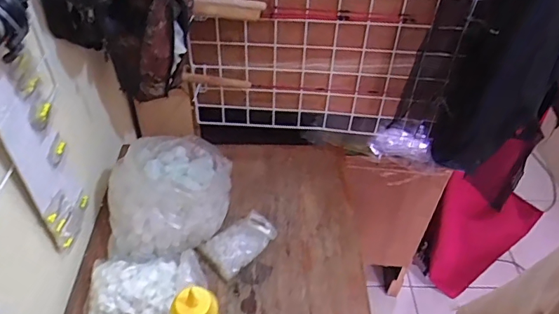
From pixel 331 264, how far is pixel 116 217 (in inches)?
15.05

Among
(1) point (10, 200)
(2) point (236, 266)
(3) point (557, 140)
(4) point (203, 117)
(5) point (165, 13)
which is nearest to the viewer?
(1) point (10, 200)

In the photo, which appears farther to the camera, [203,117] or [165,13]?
[203,117]

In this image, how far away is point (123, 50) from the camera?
2.441ft

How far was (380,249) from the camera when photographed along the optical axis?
1.372m

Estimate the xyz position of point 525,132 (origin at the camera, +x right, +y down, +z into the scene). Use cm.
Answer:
(48.4, -4.9, 92.3)

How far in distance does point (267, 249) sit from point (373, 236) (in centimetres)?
59.0

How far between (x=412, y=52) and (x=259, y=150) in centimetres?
35.9

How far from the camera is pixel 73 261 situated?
74.1cm

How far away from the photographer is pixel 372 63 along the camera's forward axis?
36.00 inches

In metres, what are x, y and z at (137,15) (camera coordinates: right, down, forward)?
(-0.210, -0.208, 0.662)

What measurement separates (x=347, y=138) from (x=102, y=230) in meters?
0.573

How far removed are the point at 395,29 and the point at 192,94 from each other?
434 mm

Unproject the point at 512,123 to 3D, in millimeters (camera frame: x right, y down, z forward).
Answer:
(451, -66, 907)

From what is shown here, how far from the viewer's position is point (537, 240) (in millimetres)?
1619

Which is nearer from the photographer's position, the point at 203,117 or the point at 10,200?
the point at 10,200

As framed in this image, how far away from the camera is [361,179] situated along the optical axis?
1142mm

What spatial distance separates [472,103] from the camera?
88.8cm

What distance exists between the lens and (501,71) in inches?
32.92

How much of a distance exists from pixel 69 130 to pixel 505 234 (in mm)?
1489

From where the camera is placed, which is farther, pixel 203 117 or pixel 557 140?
pixel 557 140

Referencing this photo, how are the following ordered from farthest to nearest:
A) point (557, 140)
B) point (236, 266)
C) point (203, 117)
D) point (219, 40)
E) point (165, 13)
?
point (557, 140) → point (203, 117) → point (219, 40) → point (236, 266) → point (165, 13)

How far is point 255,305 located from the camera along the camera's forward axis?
746 mm
